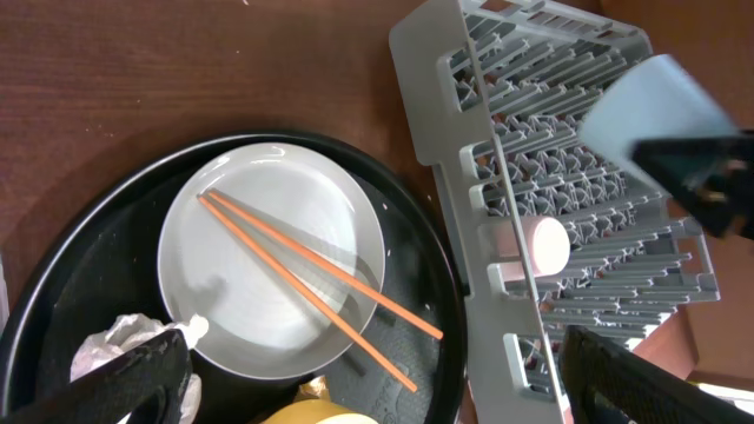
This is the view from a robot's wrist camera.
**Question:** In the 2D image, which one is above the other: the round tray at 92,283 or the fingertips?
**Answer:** the round tray at 92,283

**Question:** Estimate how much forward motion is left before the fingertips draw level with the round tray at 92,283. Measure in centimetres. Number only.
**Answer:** 13.3

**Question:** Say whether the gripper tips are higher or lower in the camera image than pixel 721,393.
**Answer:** higher

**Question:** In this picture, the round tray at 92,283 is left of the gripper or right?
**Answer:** left

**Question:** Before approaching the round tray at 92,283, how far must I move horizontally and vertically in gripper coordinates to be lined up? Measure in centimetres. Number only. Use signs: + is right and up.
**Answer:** (-18.8, -8.0)

